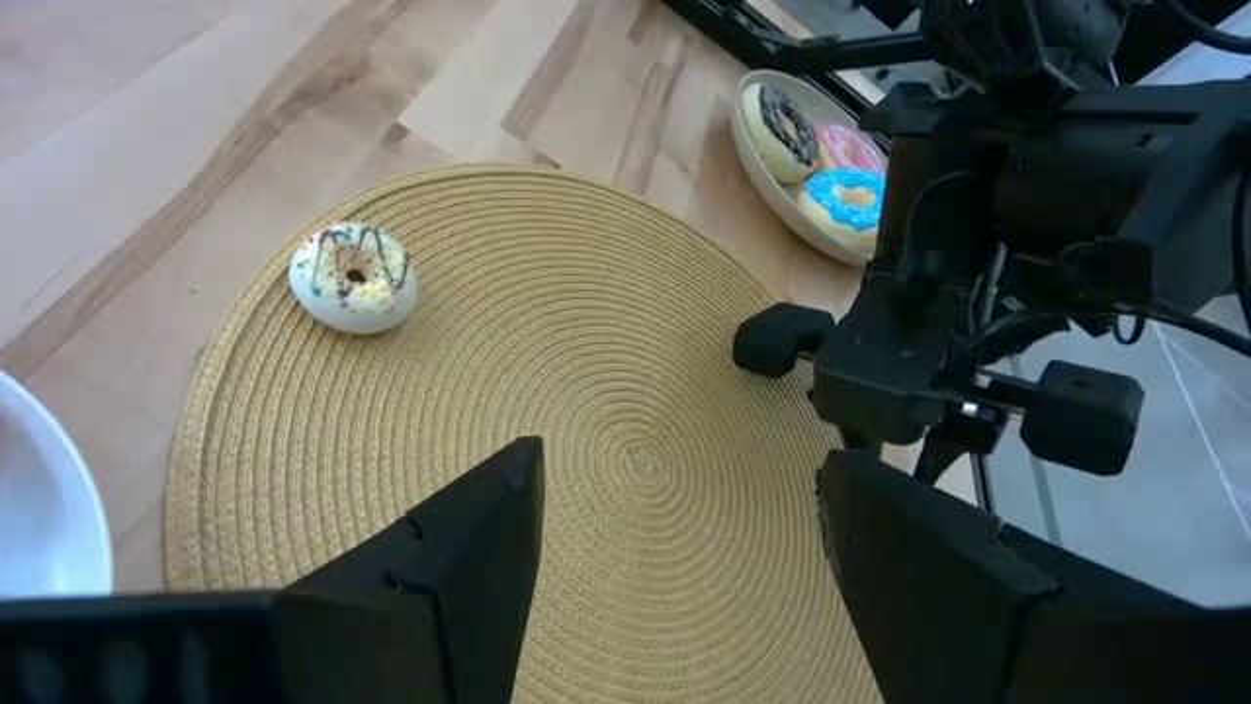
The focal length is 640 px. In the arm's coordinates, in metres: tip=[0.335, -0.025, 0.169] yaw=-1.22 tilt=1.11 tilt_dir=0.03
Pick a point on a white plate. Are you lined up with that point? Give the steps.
White plate: at (53, 527)
Where the gripper would land if lowered straight down: (416, 658)
Gap right in the image: about -0.110 m
Gap up in the image: about 0.020 m
Image right, in the arm's axes = (cos(yaw), sin(yaw)) = (cos(-1.22), sin(-1.22)) = (0.344, -0.939)
Image up, in the arm's axes = (-sin(yaw), cos(yaw)) = (0.939, 0.344)
Move = gap right * image right + gap up * image up = -0.110 * (0.344, -0.939) + 0.020 * (0.939, 0.344) = (-0.019, 0.110) m
Target = tip + move = (0.335, -0.025) + (-0.019, 0.110) = (0.316, 0.085) m
Distance to move = sqrt((-0.019)^2 + 0.110^2) = 0.112 m
Lined up (within 0.02 m)? 0.112 >= 0.02, so no
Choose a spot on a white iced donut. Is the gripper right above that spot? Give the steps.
White iced donut: at (348, 274)
Where the gripper would land if lowered straight down: (416, 658)
Gap right in the image: about -0.063 m
Gap up in the image: about 0.128 m
Image right, in the arm's axes = (cos(yaw), sin(yaw)) = (cos(-1.22), sin(-1.22)) = (0.344, -0.939)
Image up, in the arm's axes = (-sin(yaw), cos(yaw)) = (0.939, 0.344)
Move = gap right * image right + gap up * image up = -0.063 * (0.344, -0.939) + 0.128 * (0.939, 0.344) = (0.099, 0.103) m
Target = tip + move = (0.335, -0.025) + (0.099, 0.103) = (0.434, 0.078) m
Distance to move = sqrt(0.099^2 + 0.103^2) = 0.143 m
Lined up (within 0.02 m)? 0.143 >= 0.02, so no
